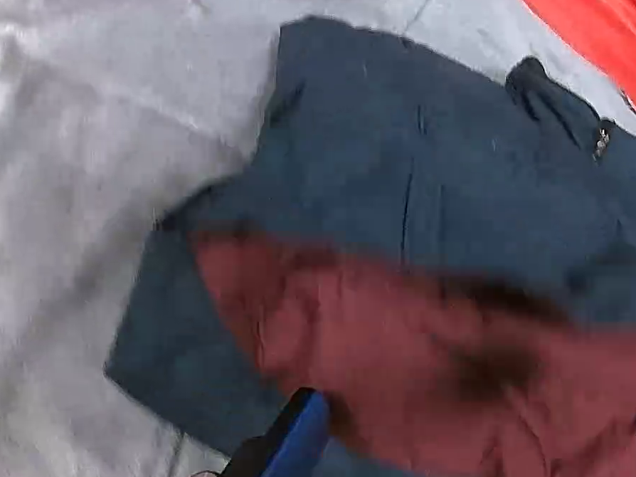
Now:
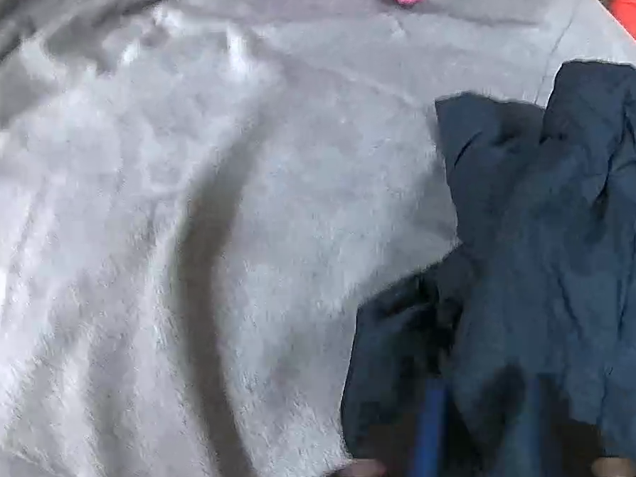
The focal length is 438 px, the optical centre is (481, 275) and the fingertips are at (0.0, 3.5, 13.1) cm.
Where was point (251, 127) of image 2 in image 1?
out of view
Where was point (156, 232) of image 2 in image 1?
out of view
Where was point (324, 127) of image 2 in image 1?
[43, 171]
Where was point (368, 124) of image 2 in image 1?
[101, 159]
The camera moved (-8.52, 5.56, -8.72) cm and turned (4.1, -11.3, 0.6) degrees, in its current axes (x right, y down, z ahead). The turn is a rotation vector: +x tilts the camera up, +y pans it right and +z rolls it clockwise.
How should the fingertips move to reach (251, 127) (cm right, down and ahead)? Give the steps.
In image 1: out of view, so can't triangulate
Depth ≈ 22.6 cm
Right of the camera ≈ -13.8 cm
Down from the camera ≈ -8.9 cm
Offset = (right, down, depth) − fingertips = (-13.8, -8.9, 22.6) − (0.0, 3.5, 13.1) = (-13.8, -12.4, 9.5) cm
Would the fingertips close on that exact spot? no
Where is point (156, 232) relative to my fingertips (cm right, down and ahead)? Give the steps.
In image 1: out of view, so can't triangulate
Depth ≈ 16.7 cm
Right of the camera ≈ -15.6 cm
Down from the camera ≈ -2.1 cm
Offset = (right, down, depth) − fingertips = (-15.6, -2.1, 16.7) − (0.0, 3.5, 13.1) = (-15.6, -5.6, 3.6) cm
Would the fingertips close on that exact spot? no
